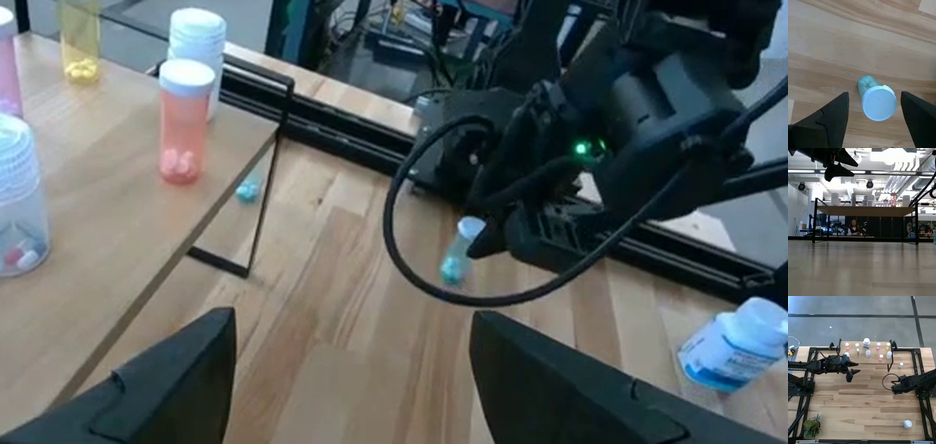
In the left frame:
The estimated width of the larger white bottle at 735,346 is 5.7 centimetres.
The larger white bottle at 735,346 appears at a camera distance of 44.5 centimetres.
